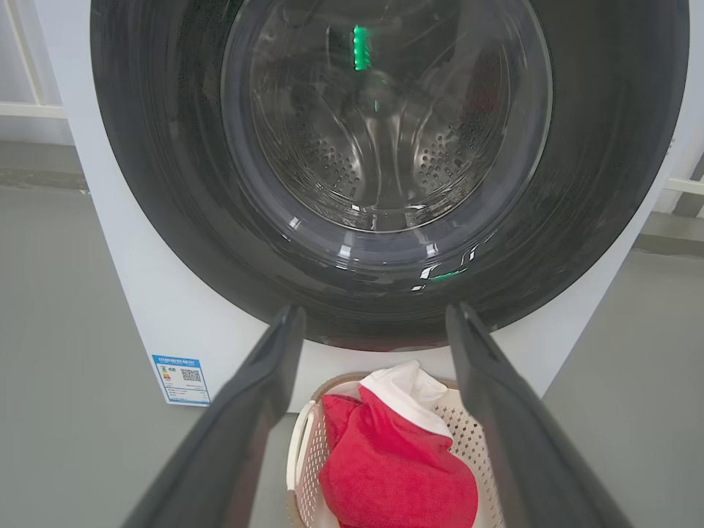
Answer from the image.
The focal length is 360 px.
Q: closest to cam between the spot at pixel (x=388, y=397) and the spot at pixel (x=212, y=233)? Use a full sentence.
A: The nearer to the camera, of the spot at pixel (x=388, y=397) and the spot at pixel (x=212, y=233), is the spot at pixel (x=212, y=233).
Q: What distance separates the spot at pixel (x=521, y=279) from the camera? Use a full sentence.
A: In this image, the depth of the spot at pixel (x=521, y=279) is roughly 38.5 centimetres.
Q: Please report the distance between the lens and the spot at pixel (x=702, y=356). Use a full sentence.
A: Along the camera's viewing axis, the spot at pixel (x=702, y=356) is 79.6 centimetres out.
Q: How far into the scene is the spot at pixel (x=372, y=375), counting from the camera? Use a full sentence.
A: Seen from the camera, the spot at pixel (x=372, y=375) lies at a depth of 51.1 centimetres.
